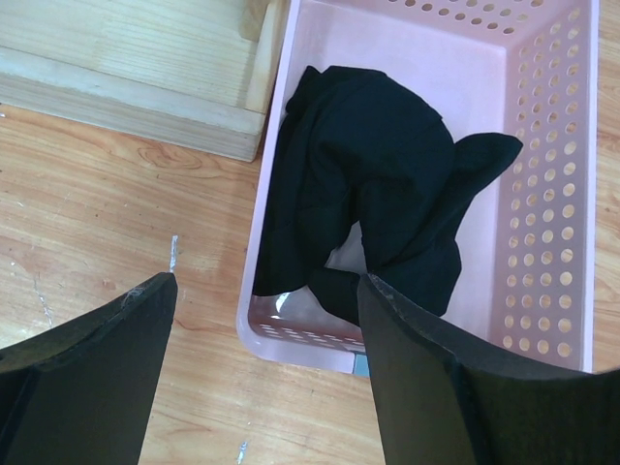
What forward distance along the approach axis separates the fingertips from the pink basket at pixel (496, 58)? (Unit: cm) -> around 26.9 centimetres
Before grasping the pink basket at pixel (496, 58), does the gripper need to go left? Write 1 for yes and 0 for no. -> 0
